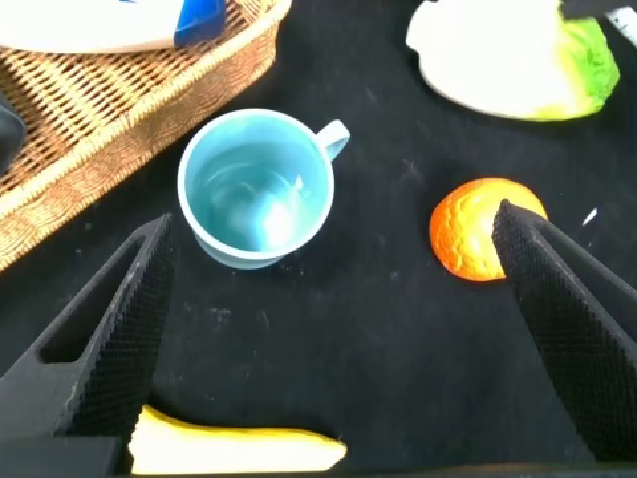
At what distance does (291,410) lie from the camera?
11.37 inches

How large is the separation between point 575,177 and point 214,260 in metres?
0.317

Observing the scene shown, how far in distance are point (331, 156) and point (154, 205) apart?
0.128 m

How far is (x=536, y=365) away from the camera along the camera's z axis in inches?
13.35

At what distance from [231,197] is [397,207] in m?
0.127

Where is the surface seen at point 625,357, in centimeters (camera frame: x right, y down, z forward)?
(5.3, 2.0, 7.5)

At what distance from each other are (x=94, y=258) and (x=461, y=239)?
0.794ft

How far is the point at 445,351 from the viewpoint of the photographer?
0.323m

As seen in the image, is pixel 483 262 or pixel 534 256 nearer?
pixel 534 256

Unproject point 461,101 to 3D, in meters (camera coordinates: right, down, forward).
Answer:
(0.113, -0.109, 0.343)

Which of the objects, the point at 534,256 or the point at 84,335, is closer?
the point at 84,335

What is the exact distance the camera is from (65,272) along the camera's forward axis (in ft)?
0.893

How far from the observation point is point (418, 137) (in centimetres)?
35.1

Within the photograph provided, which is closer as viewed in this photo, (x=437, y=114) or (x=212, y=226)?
(x=212, y=226)

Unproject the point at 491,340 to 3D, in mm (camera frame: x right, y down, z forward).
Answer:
(133, 78, 334)

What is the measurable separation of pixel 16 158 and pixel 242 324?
0.184 m

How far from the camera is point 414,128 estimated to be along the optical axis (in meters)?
0.352

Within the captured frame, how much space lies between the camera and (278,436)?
0.864ft

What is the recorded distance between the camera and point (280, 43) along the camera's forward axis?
1.106 feet

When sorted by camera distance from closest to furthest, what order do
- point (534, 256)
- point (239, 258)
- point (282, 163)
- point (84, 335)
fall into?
point (84, 335) → point (534, 256) → point (239, 258) → point (282, 163)

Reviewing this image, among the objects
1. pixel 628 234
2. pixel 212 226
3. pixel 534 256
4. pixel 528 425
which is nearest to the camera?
pixel 534 256

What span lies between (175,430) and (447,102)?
319 mm

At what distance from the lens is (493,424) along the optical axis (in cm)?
32.1
